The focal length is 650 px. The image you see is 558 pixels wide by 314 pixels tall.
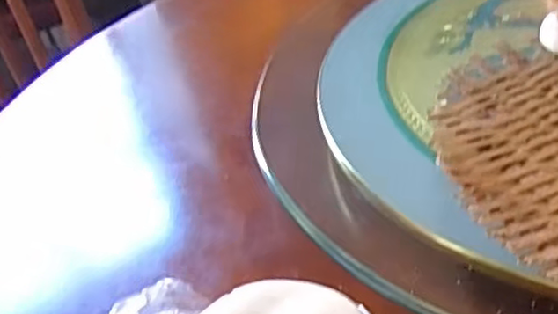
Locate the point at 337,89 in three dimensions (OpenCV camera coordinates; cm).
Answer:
(5.0, -5.5, 54.2)

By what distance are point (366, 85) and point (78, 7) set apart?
0.968m

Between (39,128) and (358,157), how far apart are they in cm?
35.7

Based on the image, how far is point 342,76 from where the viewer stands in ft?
1.809

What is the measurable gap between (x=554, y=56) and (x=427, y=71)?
0.106 m

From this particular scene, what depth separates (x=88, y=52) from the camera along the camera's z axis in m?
0.767

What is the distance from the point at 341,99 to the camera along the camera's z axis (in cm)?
52.8

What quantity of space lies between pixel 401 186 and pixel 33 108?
1.356 ft

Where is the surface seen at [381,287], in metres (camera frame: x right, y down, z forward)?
(0.057, 0.072, 0.352)

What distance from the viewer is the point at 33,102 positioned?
701 mm

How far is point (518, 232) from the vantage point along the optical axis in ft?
1.054

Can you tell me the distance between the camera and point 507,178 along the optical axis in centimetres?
37.0

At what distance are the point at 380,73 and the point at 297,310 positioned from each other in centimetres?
28.1

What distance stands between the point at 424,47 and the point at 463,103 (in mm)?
145

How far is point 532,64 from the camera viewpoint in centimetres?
49.5

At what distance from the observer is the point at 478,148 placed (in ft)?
1.314

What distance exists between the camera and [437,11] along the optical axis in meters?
0.630

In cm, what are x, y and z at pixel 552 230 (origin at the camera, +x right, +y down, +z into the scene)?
(14.4, 3.8, 32.4)
